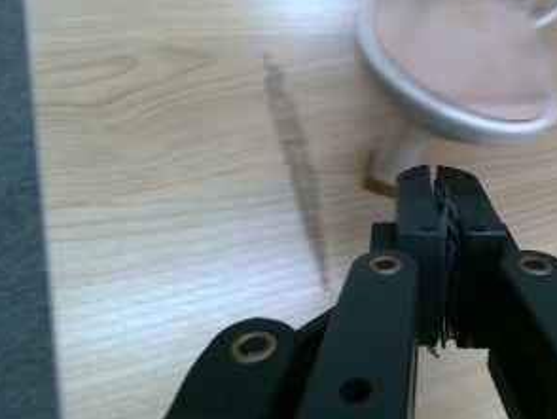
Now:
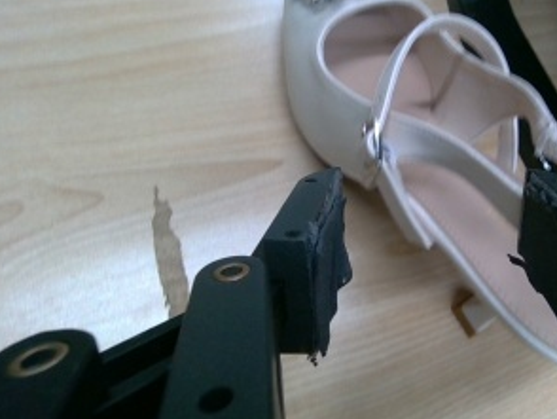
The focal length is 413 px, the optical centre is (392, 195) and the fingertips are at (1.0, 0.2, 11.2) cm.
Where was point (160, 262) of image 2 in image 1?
[276, 122]
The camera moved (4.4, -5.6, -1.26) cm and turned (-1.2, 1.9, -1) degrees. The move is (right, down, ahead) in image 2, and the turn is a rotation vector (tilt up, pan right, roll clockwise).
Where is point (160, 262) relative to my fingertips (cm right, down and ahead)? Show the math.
Same point in image 1: (276, 122)
Lens distortion: small
Corrected for the turn = (276, 122) rotated by (1.2, -1.9, 1) degrees = (262, 110)
Disparity in y = 110 − 262 = -152 px
Pixels from centre = 110 − 195 = -85 px
Depth = (focal length × move down − pixels from centre × move ahead) / disparity = (413 × (-5.6) − (-85) × (-1.26)) / (-152) = (-2312.8 − 107.1) / (-152) = -2419.9 / (-152) = 15.9 cm
Right of the camera = (x − centre x) × depth / focal length = (160 − 392) × 15.9 / 413 = -8.9 cm
Down from the camera = (y − centre y) × depth / focal length = (262 − 195) × 15.9 / 413 = 2.6 cm
Offset = (right, down, depth) − fingertips = (-8.9, 2.6, 15.9) − (1.0, 0.2, 11.2) = (-9.9, 2.4, 4.7) cm
Between the fingers? no
